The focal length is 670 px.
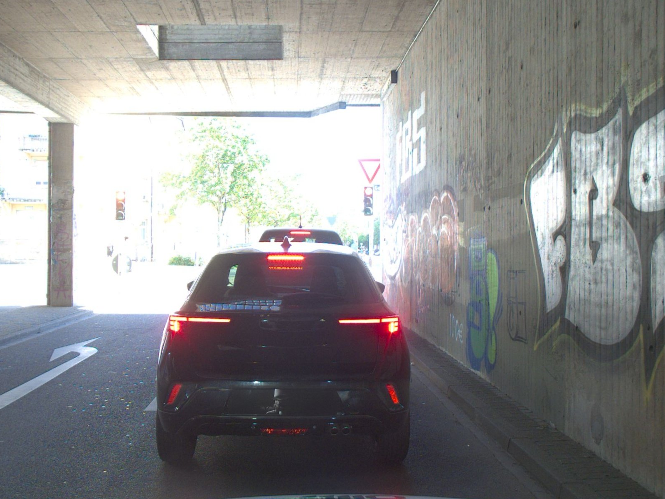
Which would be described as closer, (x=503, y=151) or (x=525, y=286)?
(x=525, y=286)

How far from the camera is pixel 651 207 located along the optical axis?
4.16 meters

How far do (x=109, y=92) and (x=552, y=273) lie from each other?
39.3ft

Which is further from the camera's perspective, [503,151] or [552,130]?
[503,151]

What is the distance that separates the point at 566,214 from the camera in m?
5.46

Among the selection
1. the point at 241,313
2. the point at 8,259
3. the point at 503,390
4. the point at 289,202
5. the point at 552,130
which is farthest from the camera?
the point at 289,202

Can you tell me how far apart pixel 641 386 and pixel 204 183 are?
51402mm

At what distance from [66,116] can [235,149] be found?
131ft

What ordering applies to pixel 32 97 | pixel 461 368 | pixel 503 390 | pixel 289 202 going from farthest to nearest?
pixel 289 202 → pixel 32 97 → pixel 461 368 → pixel 503 390

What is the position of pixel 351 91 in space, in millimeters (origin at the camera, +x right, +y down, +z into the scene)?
(433, -3459, 15447)

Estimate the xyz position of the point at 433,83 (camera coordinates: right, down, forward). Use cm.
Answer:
(155, -243, 1036)

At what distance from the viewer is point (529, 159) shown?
627cm

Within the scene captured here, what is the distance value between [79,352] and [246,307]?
19.8 feet

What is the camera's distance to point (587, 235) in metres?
5.05

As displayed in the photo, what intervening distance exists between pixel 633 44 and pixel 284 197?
73.9 meters

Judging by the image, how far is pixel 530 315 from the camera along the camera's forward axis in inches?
248

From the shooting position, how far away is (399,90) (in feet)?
44.4

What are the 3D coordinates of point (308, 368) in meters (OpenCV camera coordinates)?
(-0.15, 0.73, 4.32)

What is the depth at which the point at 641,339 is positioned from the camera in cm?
428

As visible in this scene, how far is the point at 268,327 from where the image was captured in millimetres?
4228

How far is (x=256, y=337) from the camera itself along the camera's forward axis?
419 centimetres

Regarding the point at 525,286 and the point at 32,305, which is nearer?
the point at 525,286

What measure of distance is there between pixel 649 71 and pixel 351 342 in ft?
8.09
